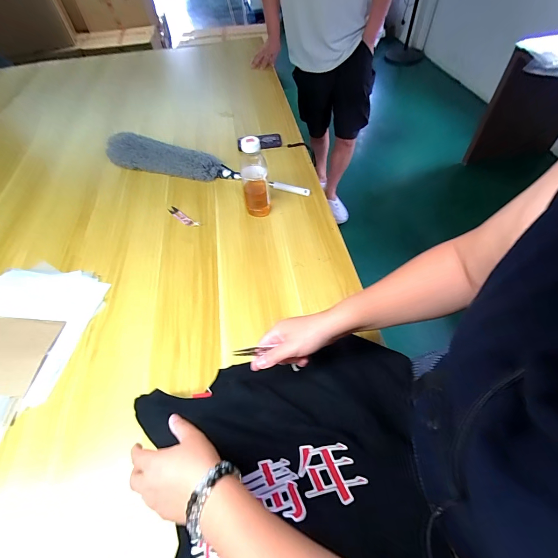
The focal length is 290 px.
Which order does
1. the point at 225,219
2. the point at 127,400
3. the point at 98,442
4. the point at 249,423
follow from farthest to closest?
the point at 225,219, the point at 127,400, the point at 98,442, the point at 249,423

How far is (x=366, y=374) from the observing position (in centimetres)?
50.7

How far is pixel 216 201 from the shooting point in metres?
0.805

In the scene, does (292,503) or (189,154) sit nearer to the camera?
(292,503)

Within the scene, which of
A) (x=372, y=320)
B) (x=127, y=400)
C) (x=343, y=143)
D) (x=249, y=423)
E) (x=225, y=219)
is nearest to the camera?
(x=372, y=320)

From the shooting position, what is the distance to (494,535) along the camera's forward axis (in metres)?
0.194

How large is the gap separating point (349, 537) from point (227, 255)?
540 mm

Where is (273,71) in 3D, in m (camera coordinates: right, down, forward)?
(-0.028, -0.993, 1.409)

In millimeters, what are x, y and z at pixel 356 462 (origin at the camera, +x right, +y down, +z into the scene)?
(119, 281, 451)

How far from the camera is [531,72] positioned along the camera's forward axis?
1.565 m

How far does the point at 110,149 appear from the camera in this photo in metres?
0.882

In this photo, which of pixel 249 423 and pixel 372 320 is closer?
pixel 372 320

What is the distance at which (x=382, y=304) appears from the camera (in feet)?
1.249

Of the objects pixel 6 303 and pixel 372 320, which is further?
pixel 6 303

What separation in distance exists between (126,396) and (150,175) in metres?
0.671

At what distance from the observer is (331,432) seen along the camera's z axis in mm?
471

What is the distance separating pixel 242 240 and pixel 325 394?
40.7cm

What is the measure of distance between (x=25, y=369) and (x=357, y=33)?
68.14 inches

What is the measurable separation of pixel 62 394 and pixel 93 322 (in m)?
0.146

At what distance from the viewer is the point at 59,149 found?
1308mm

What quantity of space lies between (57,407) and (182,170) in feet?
2.206

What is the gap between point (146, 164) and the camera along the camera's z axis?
2.953 feet

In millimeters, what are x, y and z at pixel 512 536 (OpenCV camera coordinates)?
(137, 151, 173)
